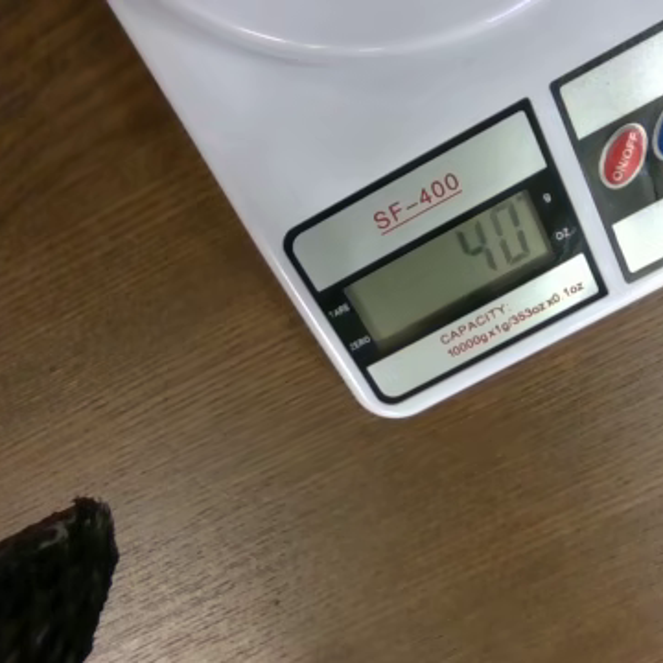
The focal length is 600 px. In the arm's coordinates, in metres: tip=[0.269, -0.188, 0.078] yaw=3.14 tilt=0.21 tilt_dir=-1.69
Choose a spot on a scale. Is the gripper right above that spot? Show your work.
Scale: at (490, 159)
Where the gripper would land: (394, 392)
Offset right in the picture ≈ 0.023 m
Offset up in the picture ≈ 0.062 m
Picture right, in the arm's axes = (cos(yaw), sin(yaw)) = (cos(3.14), sin(3.14)) = (-1.000, 0.002)
Picture up, in the arm's axes = (-sin(yaw), cos(yaw)) = (-0.002, -1.000)
Move = offset right × picture right + offset up × picture up = 0.023 × (-1.000, 0.002) + 0.062 × (-0.002, -1.000) = (-0.023, -0.062) m
New position = tip + move = (0.269, -0.188) + (-0.023, -0.062) = (0.246, -0.250) m
Distance to move = √((-0.023)² + (-0.062)²) = 0.066 m
Lined up (within 0.02 m)? 0.066 ≥ 0.02, so no
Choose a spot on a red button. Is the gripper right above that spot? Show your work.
Red button: at (621, 157)
Where the gripper would land: (394, 392)
Offset right in the picture ≈ 0.056 m
Offset up in the picture ≈ 0.063 m
Picture right, in the arm's axes = (cos(yaw), sin(yaw)) = (cos(3.14), sin(3.14)) = (-1.000, 0.002)
Picture up, in the arm's axes = (-sin(yaw), cos(yaw)) = (-0.002, -1.000)
Move = offset right × picture right + offset up × picture up = 0.056 × (-1.000, 0.002) + 0.063 × (-0.002, -1.000) = (-0.056, -0.063) m
New position = tip + move = (0.269, -0.188) + (-0.056, -0.063) = (0.213, -0.251) m
Distance to move = √((-0.056)² + (-0.063)²) = 0.084 m
Lined up (within 0.02 m)? 0.084 ≥ 0.02, so no
